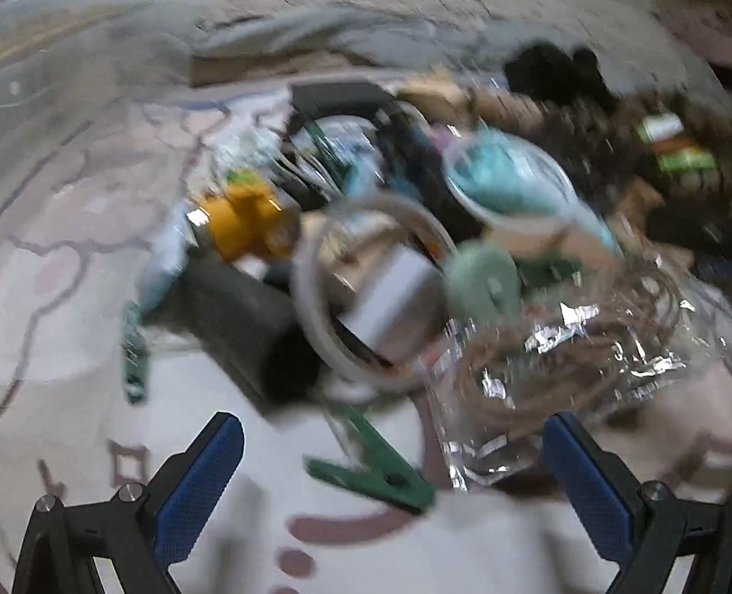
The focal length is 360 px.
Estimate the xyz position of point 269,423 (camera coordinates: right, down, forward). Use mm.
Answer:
(-44, 55, 148)

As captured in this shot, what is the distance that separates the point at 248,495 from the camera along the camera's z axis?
0.398 feet

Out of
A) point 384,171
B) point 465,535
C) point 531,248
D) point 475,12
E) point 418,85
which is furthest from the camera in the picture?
point 475,12

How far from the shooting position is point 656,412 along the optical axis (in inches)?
5.08

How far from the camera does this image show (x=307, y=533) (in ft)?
0.363

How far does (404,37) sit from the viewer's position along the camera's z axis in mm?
625

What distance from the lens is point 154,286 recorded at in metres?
0.186

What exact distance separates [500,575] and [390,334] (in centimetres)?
11.0

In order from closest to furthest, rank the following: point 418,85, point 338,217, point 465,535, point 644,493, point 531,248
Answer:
point 644,493
point 465,535
point 338,217
point 531,248
point 418,85

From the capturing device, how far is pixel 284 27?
59.0cm

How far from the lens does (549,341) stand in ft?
0.390

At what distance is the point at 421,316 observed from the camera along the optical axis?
0.529ft

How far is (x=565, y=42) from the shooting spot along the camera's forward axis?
621mm

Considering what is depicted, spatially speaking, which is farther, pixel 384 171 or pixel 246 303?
pixel 384 171

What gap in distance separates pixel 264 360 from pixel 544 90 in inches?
15.10

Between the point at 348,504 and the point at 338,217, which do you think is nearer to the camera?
the point at 348,504

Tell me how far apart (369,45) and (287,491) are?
80.6 centimetres

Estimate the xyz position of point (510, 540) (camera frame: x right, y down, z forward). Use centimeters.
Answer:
(5.2, 9.0, 10.1)

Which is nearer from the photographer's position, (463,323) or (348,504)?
(348,504)

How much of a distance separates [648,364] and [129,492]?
176mm

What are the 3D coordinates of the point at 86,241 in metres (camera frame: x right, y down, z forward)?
(-0.269, -0.056, 0.262)

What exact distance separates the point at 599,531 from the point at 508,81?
1.742ft

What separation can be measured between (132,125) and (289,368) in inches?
21.04
